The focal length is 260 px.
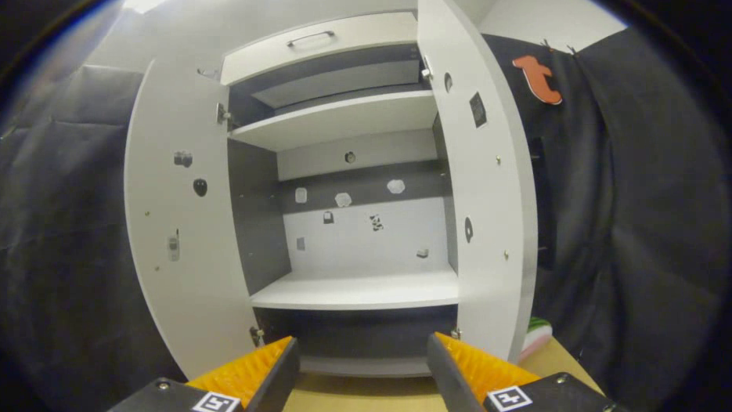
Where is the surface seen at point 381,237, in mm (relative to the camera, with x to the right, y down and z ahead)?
(46, 104, 722)

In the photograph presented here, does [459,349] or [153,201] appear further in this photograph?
[153,201]

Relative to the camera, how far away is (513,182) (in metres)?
0.190

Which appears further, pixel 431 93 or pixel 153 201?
pixel 431 93

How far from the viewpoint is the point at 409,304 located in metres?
0.468

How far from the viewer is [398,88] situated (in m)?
0.695

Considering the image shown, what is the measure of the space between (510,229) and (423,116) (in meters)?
0.439

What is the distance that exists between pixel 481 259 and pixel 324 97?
70.1 cm

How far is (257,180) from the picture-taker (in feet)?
2.072

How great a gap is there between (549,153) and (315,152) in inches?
32.17

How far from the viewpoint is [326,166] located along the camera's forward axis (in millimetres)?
733

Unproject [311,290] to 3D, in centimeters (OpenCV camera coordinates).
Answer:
(-13.5, 23.6, 58.2)

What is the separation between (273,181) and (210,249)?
0.356m

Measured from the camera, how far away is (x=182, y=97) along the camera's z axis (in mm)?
344

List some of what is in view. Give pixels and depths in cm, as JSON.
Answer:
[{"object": "cabinet", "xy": [346, 183], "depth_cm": 72.7}]

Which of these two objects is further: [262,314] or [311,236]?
[311,236]

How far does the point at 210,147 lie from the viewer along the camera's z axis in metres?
0.445

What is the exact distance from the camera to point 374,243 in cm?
72.5
